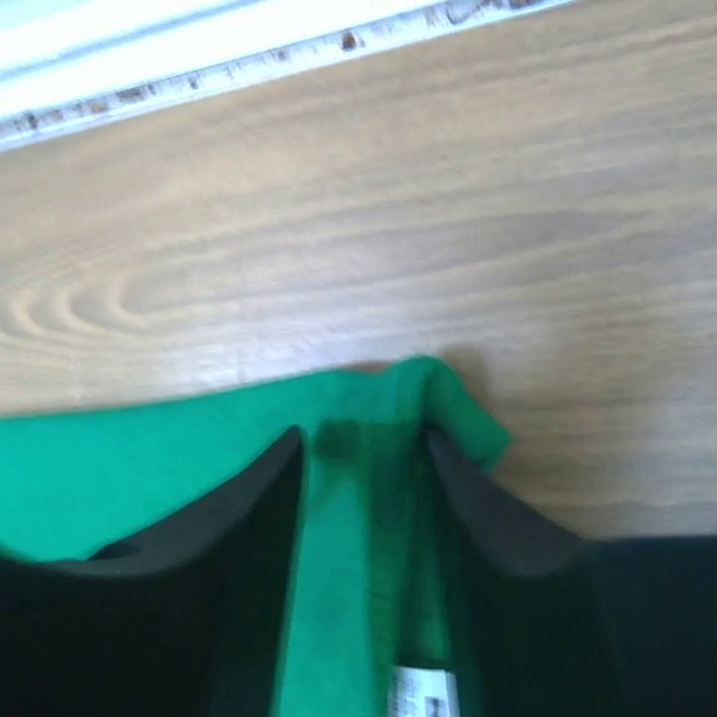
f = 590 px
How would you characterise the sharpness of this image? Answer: The image is rather soft and blurry.
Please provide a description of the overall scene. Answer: A piece of green fabric lies on a brown surface with a wood-grain pattern, and two dark gripper fingers reach over it from the bottom of the view. Part of the fabric is folded or bunched up between the fingers. A white strip with dark marks along its edge crosses the top left of the view.
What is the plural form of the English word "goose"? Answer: The plural form of "goose" is "geese".
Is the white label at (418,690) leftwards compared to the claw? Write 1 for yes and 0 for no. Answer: 0
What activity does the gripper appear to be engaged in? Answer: Grasping or manipulating fabric.
